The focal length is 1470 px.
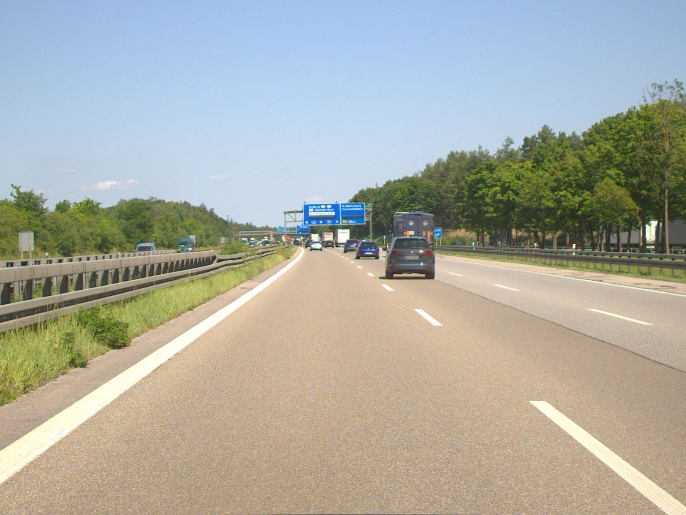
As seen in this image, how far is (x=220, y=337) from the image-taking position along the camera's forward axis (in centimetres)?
2131

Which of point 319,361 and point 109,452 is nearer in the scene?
point 109,452

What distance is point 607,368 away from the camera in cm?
1681

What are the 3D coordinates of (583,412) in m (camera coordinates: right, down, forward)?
(2.04, 1.31, 12.48)

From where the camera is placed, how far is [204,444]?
10524mm

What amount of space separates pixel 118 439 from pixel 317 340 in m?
10.1

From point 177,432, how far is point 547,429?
9.42ft

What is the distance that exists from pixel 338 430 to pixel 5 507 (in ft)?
12.2

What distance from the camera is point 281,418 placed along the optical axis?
1197 cm

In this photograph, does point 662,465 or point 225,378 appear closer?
point 662,465

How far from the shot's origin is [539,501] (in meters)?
8.27

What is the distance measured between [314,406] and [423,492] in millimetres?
4352

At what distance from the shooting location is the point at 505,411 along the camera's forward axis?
12505mm

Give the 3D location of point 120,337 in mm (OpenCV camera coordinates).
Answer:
(-2997, 1068, 19808)

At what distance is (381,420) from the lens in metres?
12.0

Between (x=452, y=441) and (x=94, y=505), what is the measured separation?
3.34 metres

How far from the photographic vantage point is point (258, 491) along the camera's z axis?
28.5 feet

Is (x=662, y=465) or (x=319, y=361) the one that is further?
(x=319, y=361)

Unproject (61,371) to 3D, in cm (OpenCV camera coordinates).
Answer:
(-297, 119, 1551)

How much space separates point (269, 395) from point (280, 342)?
6.76m

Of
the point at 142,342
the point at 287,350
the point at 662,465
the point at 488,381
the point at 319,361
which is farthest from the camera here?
the point at 142,342

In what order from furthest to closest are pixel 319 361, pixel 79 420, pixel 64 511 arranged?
pixel 319 361 → pixel 79 420 → pixel 64 511

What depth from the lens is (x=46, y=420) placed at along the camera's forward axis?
38.8 feet
